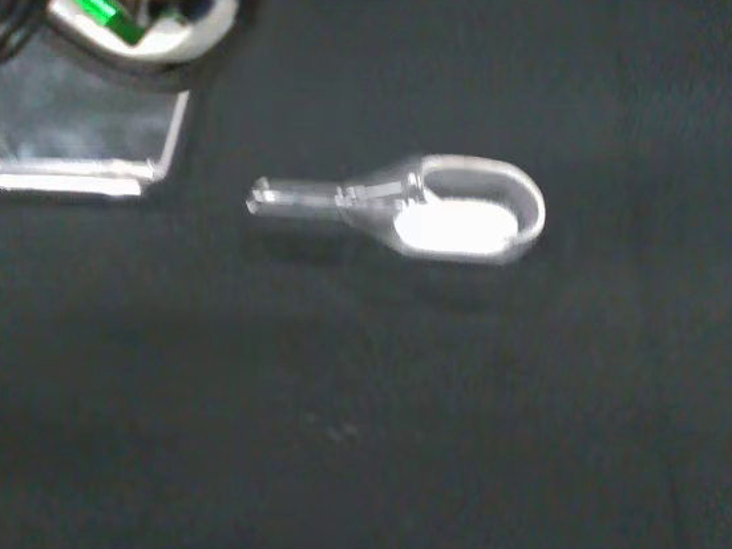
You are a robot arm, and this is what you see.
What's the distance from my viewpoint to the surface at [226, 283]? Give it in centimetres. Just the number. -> 28.9
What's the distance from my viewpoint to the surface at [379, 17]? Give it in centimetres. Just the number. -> 36.3
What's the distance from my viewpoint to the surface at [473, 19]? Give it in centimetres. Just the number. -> 36.0
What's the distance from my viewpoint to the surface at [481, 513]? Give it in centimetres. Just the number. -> 23.9
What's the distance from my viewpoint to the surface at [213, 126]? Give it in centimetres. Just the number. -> 33.1
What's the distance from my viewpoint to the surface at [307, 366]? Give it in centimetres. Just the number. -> 26.9
